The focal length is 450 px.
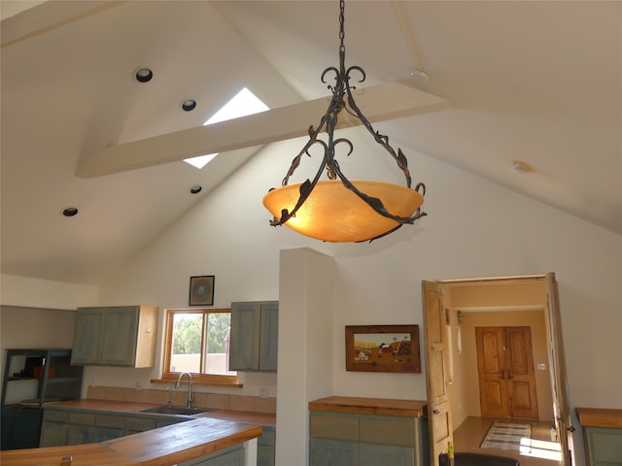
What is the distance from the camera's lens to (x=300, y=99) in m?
5.41

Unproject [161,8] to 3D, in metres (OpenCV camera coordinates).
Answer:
(-1.19, -1.80, 3.62)

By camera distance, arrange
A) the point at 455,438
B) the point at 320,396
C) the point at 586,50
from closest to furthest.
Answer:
the point at 586,50 → the point at 320,396 → the point at 455,438

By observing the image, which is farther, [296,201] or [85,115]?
[85,115]

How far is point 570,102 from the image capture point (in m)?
2.10

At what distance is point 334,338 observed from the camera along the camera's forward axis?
4.88 metres

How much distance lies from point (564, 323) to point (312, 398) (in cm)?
238

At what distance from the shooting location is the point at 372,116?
324 cm

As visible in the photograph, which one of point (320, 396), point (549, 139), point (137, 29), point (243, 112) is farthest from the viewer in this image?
point (243, 112)

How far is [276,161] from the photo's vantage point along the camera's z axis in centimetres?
573

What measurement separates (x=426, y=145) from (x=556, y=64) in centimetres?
256

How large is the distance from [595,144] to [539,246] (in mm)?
2023

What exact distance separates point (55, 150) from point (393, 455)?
4.12m

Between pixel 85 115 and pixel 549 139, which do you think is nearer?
pixel 549 139

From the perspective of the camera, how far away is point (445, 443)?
4246 millimetres

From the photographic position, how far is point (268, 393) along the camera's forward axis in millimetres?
5090

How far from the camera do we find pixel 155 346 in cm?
589

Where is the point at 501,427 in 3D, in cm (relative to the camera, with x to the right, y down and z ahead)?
(339, 346, 803)

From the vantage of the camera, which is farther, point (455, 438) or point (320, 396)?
point (455, 438)

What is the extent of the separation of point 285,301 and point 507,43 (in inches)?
122

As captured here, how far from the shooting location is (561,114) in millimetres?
2266

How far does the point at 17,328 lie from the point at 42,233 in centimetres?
182

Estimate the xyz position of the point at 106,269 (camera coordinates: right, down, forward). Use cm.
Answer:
(-289, 51, 639)
